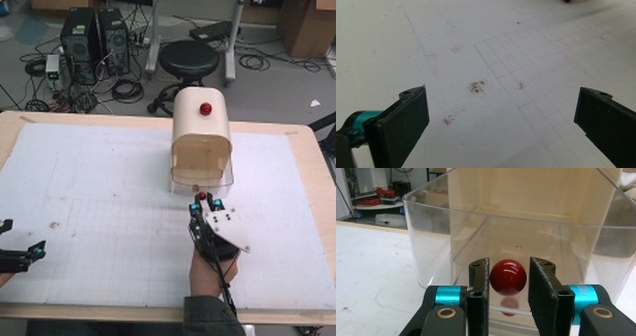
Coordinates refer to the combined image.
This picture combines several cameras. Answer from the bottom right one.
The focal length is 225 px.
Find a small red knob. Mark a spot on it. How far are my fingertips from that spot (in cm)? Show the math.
Where the fingertips would meet: at (503, 281), depth: about 11.2 cm
Small red knob: at (507, 277), depth: about 10.9 cm
Forward = object depth - fingertip depth = 10.9 - 11.2 = -0.3 cm
Right of the fingertips: about 0.2 cm
Down from the fingertips: about -0.2 cm
Distance = sqrt(forward^2 + right^2 + down^2) = sqrt((-0.3)^2 + 0.2^2 + (-0.2)^2) = 0.4 cm
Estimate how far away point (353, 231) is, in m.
0.484
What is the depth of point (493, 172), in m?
0.290
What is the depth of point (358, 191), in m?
2.436
